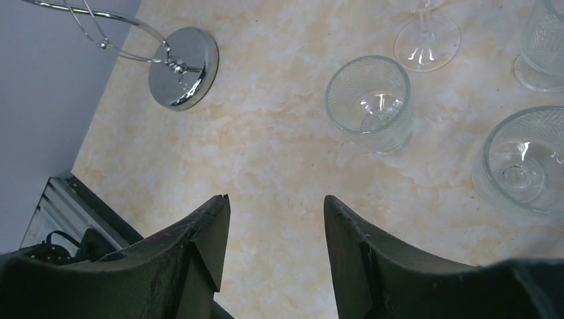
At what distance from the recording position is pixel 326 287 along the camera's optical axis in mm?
329

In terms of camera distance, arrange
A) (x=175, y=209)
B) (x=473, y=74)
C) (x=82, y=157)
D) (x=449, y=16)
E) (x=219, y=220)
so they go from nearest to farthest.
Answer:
1. (x=219, y=220)
2. (x=473, y=74)
3. (x=449, y=16)
4. (x=175, y=209)
5. (x=82, y=157)

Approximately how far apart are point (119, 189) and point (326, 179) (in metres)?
0.399

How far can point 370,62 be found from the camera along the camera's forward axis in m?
0.236

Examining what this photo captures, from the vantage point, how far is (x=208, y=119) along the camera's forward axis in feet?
1.502

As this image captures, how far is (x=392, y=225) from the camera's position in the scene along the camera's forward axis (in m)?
0.309

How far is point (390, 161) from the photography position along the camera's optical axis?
1.055 ft

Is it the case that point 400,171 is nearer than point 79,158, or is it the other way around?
point 400,171

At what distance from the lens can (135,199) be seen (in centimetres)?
50.5

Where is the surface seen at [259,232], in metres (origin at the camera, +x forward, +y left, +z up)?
(0.382, 0.031, -0.095)

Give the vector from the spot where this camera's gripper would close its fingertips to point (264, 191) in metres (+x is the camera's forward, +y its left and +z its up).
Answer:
(0.240, 0.020, -0.019)

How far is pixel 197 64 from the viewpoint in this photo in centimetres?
46.6

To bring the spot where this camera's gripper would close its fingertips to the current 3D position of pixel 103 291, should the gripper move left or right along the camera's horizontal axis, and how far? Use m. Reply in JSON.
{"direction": "left", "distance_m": 0.026}

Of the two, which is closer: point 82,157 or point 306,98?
point 306,98

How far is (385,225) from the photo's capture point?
0.312 meters

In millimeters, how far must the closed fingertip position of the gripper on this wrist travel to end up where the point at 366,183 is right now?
206

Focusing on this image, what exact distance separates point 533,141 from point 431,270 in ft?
0.681

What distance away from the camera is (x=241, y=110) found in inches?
16.96

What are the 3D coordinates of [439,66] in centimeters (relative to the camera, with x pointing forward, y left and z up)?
(31.5, -17.4, 10.5)

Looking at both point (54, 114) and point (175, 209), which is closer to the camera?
point (175, 209)

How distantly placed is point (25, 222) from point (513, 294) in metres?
0.865

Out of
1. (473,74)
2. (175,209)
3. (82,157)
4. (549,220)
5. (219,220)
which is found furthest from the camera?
(82,157)

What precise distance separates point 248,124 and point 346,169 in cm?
16.1

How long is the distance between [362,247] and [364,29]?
34.9 centimetres

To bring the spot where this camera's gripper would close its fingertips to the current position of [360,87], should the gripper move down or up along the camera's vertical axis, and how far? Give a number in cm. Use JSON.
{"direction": "up", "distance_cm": 8.7}

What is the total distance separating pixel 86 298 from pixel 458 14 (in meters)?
0.398

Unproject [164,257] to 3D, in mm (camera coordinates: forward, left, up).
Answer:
(71, 29, -24)
